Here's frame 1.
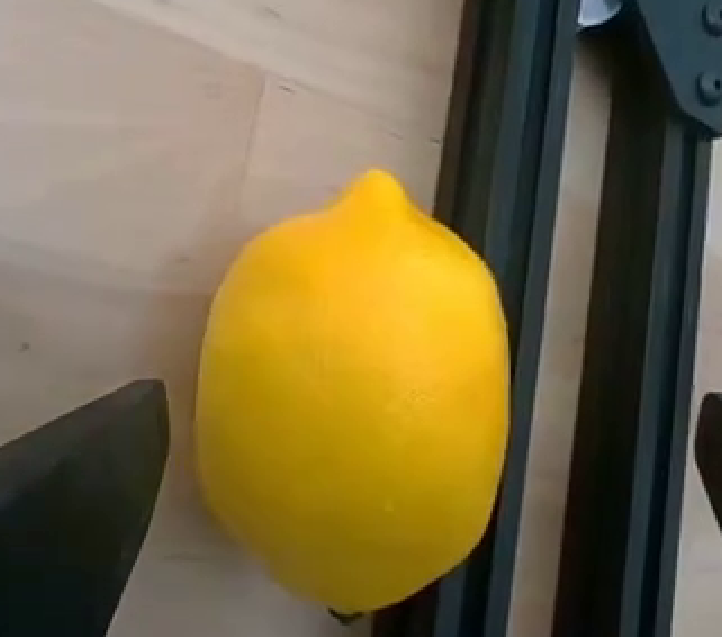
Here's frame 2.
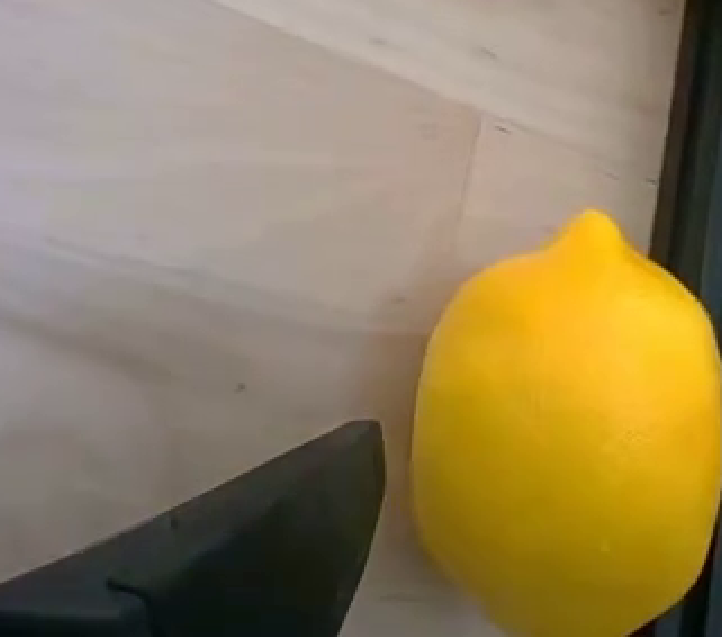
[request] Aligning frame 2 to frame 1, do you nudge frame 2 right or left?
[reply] left
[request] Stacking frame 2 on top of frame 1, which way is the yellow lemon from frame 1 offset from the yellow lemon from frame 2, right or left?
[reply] left
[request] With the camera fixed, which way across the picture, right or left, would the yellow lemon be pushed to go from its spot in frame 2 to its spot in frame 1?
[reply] left
